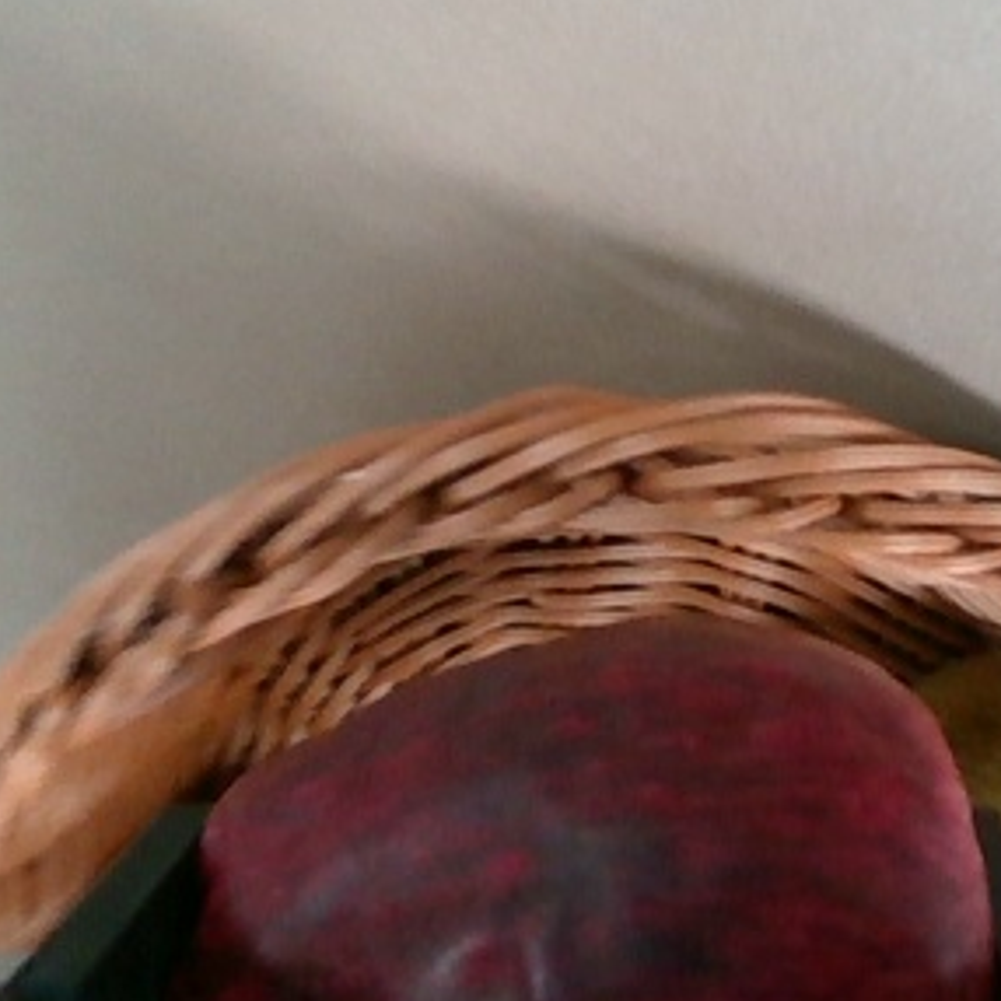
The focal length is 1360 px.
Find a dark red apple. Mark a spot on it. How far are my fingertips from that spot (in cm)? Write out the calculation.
Where the fingertips would meet: pixel (580, 899), depth ≈ 16.4 cm
Dark red apple: pixel (582, 929), depth ≈ 11.5 cm
Ahead = object depth - fingertip depth = 11.5 - 16.4 = -4.9 cm
Right of the fingertips ≈ 0.3 cm
Down from the fingertips ≈ -1.6 cm
Total distance = sqrt(ahead^2 + right^2 + down^2) = sqrt((-4.9)^2 + 0.3^2 + (-1.6)^2) = 5.2 cm
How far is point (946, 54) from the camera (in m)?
0.223
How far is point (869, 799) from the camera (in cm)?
12.3
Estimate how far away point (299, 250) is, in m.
0.232
